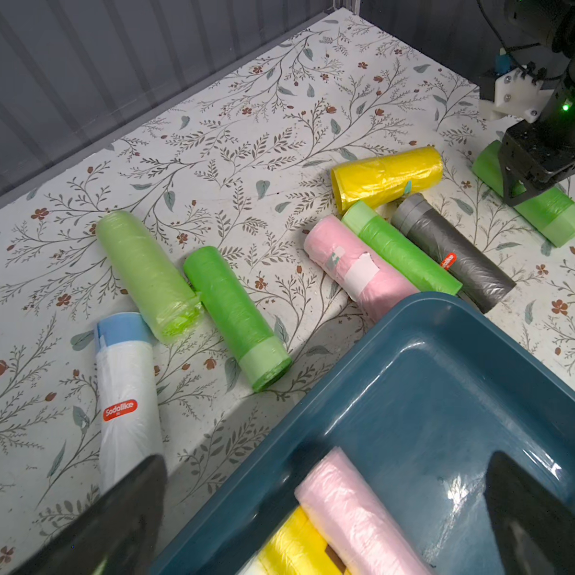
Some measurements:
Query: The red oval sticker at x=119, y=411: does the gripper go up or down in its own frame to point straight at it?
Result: down
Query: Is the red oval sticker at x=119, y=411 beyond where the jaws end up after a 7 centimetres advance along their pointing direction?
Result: yep
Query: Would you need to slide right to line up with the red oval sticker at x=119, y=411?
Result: nope
